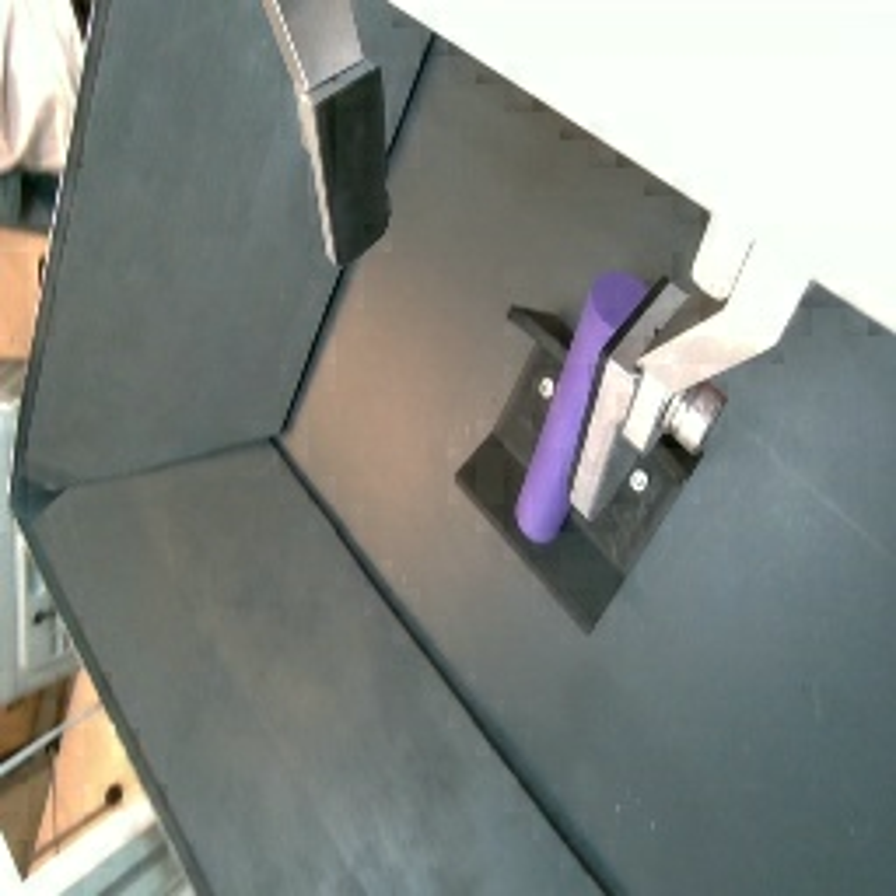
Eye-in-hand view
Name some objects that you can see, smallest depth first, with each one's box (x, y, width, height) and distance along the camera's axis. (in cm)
purple cylinder: [514, 273, 134, 269]; 33.5 cm
black plastic holder: [455, 308, 245, 326]; 36.3 cm

